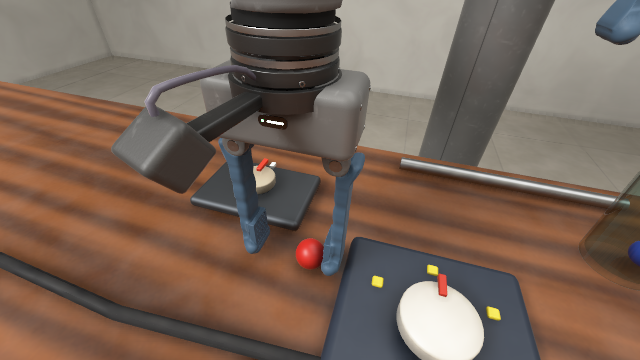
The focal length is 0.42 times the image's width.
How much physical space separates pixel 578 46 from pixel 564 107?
47.0cm

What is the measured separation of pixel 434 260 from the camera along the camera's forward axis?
0.273 metres

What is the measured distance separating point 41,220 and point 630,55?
316.9 cm

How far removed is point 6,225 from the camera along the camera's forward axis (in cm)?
31.3

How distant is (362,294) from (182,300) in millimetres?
160

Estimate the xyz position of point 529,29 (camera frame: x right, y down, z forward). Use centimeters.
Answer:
(37.6, -27.0, 50.8)

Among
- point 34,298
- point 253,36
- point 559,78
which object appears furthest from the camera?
point 559,78

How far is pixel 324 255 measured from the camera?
250 millimetres

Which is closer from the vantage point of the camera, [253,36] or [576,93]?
[253,36]

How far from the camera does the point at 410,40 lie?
234.2 centimetres

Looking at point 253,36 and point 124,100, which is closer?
point 253,36

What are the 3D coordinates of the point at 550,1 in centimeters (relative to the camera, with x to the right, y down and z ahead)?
(39.8, -30.8, 48.9)

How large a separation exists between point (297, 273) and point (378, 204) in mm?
140

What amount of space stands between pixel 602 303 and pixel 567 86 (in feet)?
8.908

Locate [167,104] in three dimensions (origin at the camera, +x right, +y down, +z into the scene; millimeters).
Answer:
(-1245, -617, 2309)

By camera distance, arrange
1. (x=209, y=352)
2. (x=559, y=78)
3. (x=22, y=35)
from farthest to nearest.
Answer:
(x=22, y=35) > (x=559, y=78) > (x=209, y=352)

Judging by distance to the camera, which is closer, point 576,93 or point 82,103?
point 82,103

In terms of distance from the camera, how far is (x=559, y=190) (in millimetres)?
368

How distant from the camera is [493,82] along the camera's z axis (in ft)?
1.854

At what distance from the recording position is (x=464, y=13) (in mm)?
554

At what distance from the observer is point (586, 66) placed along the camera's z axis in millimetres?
2113

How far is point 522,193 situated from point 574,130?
2.498m

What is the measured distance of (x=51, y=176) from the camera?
1.251ft
